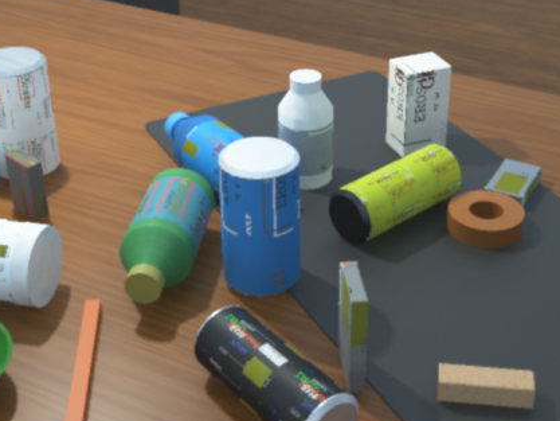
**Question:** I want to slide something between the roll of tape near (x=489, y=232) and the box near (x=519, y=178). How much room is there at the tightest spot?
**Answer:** approx. 1 centimetre

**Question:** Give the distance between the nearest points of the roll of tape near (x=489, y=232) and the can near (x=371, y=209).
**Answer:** approx. 1 centimetre

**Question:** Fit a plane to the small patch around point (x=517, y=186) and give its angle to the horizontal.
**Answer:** approx. 1 degree

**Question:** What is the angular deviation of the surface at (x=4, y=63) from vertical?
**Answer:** approx. 90 degrees

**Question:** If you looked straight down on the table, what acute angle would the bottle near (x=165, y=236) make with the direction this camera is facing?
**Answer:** approx. 9 degrees

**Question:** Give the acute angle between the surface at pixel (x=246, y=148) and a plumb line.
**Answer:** approx. 90 degrees

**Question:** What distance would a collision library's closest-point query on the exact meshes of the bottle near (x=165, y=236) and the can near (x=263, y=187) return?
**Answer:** approx. 2 centimetres

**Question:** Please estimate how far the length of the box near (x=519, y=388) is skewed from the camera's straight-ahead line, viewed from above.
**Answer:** approx. 81 degrees

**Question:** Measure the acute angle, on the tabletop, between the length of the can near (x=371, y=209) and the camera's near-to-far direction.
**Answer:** approx. 49 degrees

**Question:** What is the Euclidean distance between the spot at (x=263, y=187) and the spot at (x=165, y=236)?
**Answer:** approx. 10 centimetres

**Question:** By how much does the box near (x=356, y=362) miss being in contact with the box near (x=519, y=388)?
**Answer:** approx. 5 centimetres

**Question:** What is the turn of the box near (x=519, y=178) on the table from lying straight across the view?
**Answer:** approx. 61 degrees

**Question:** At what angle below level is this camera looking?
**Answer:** approx. 32 degrees

